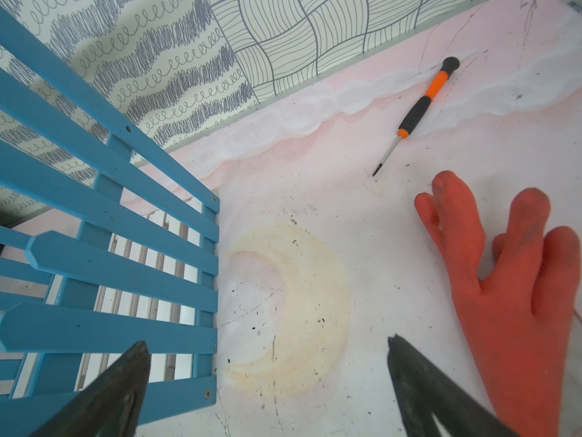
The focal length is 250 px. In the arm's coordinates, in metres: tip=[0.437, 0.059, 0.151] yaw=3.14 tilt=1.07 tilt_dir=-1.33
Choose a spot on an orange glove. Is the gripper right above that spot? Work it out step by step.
Orange glove: at (516, 302)
Going straight down, the gripper lands at: (332, 367)
Gap right in the picture ≈ 0.120 m
Gap up in the picture ≈ 0.030 m
Picture right, in the arm's axes = (cos(yaw), sin(yaw)) = (cos(3.14), sin(3.14)) = (-1.000, 0.002)
Picture up, in the arm's axes = (-sin(yaw), cos(yaw)) = (-0.002, -1.000)
Move = gap right × picture right + gap up × picture up = 0.120 × (-1.000, 0.002) + 0.030 × (-0.002, -1.000) = (-0.120, -0.030) m
Target = tip + move = (0.437, 0.059) + (-0.120, -0.030) = (0.317, 0.029) m
Length of the move = √((-0.120)² + (-0.030)²) = 0.124 m
Lined up (within 0.02 m)? 0.124 ≥ 0.02, so no
